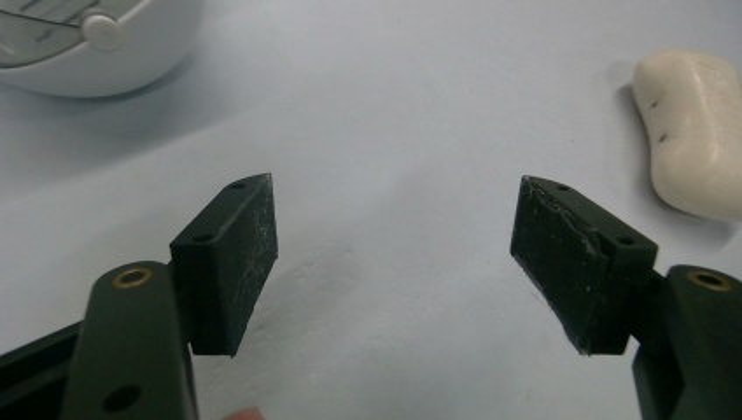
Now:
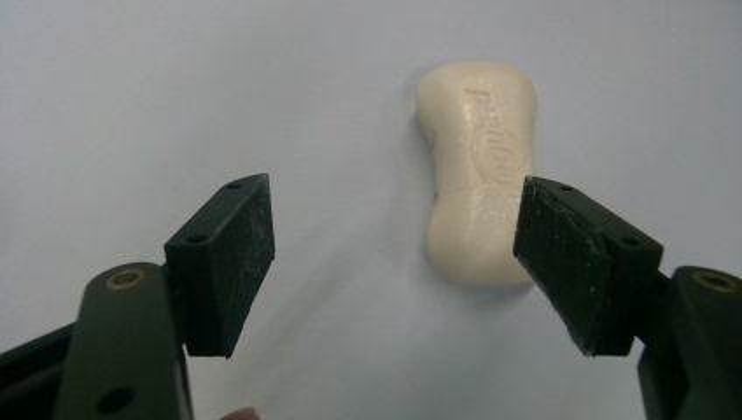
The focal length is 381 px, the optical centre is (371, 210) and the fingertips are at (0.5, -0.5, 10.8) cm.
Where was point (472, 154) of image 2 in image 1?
[708, 105]
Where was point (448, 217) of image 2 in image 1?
[689, 148]
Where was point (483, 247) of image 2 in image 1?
[725, 171]
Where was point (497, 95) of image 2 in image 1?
[723, 72]
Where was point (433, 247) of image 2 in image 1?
[671, 173]
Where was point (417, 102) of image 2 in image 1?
[639, 71]
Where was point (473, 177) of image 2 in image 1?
[713, 120]
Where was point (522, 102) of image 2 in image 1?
[736, 80]
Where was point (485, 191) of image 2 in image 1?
[724, 131]
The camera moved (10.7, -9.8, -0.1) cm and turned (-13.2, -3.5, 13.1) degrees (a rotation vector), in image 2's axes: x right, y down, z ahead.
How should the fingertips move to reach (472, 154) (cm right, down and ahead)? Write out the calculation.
Same point in image 1: (708, 105)
Lens distortion: small
Without the rotation = (708, 105) rotated by (13.2, 3.5, -13.1) degrees = (750, -103)
Shift in x = 750 − 472 = 278 px
Pixels from centre = 750 − 371 = 379 px
Depth = (focal length × move right − pixels from centre × move ahead) ÷ shift = (381 × 10.7 − 379 × (-0.1)) ÷ 278 = (4076.7 − (-37.9)) ÷ 278 = 4114.6 ÷ 278 = 14.8 cm
Right of the camera = (x − centre x) × depth ÷ focal length = (472 − 371) × 14.8 ÷ 381 = 3.9 cm
Down from the camera = (y − centre y) × depth ÷ focal length = (154 − 210) × 14.8 ÷ 381 = -2.2 cm
From the fingertips = (right, down, depth) − fingertips = (3.9, -2.2, 14.8) − (0.5, -0.5, 10.8) = (3.4, -1.7, 4.0) cm
Would closing now pinch that exact spot? no
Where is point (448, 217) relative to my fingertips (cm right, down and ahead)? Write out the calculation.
Same point in image 1: (689, 148)
Lens distortion: small
Without the rotation = (689, 148) rotated by (13.2, 3.5, -13.1) degrees = (727, -41)
Shift in x = 727 − 448 = 279 px
Pixels from centre = 727 − 371 = 356 px
Depth = (focal length × move right − pixels from centre × move ahead) ÷ shift = (381 × 10.7 − 356 × (-0.1)) ÷ 279 = (4076.7 − (-35.6)) ÷ 279 = 4112.3 ÷ 279 = 14.7 cm
Right of the camera = (x − centre x) × depth ÷ focal length = (448 − 371) × 14.7 ÷ 381 = 3.0 cm
Down from the camera = (y − centre y) × depth ÷ focal length = (217 − 210) × 14.7 ÷ 381 = 0.3 cm
From the fingertips = (right, down, depth) − fingertips = (3.0, 0.3, 14.7) − (0.5, -0.5, 10.8) = (2.5, 0.8, 3.9) cm
Would closing now pinch that exact spot? no
